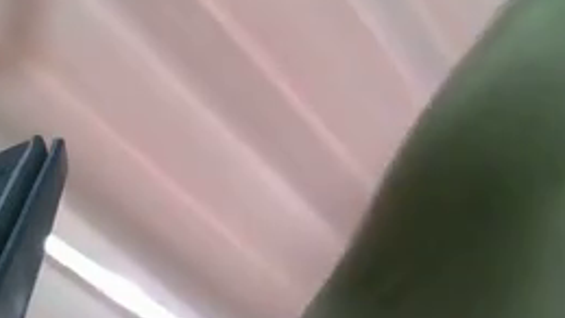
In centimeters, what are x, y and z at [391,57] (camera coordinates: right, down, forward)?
(12.4, -11.6, 82.6)

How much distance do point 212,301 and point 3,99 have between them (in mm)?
323

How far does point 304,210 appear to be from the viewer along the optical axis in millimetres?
798

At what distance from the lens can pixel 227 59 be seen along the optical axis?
28.13 inches

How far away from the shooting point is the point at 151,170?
2.393 ft

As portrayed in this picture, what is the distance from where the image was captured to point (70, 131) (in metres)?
0.666

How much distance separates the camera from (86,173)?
26.29 inches

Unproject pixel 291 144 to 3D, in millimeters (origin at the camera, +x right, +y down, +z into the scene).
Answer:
(8, -14, 772)

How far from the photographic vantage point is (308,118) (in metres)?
0.801

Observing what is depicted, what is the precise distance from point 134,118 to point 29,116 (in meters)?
0.100

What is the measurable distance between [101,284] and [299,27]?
334 mm

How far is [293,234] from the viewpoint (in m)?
0.823

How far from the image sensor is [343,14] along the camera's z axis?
2.524ft

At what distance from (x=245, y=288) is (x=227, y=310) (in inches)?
1.58

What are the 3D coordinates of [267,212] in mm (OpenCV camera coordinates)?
(-19, 61, 795)

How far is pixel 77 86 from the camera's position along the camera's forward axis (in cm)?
65.3
